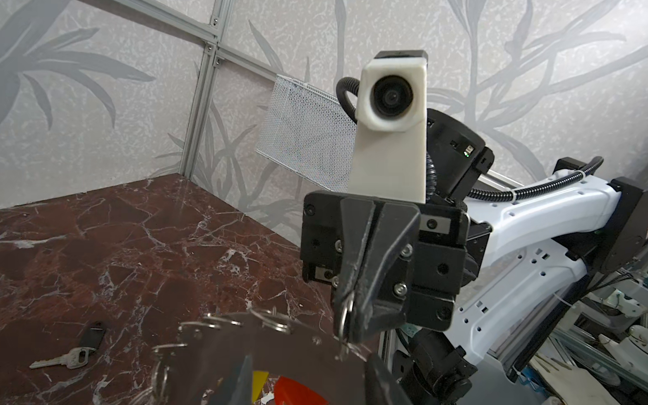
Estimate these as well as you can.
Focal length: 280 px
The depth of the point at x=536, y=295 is 39.3 cm.
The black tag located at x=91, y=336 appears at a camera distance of 34.9 cm.
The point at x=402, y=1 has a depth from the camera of 64.3 cm.
